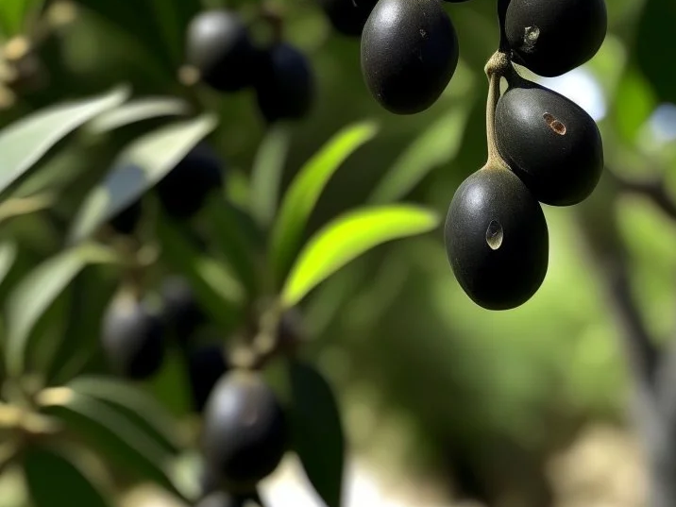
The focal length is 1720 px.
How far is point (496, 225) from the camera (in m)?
0.254
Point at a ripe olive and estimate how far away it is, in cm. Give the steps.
Pixel: (498, 239)
Edge pixels: (486, 167), (506, 308)
Span in pixels = √((506 − 486)² + (308 − 167)²) = 142 px
True span ≈ 2.1 cm
Depth = focal length × true span ÷ span in pixels = 1720 × 2.1 ÷ 142 = 25.4 cm
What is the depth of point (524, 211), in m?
0.256
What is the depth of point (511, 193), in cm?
25.7
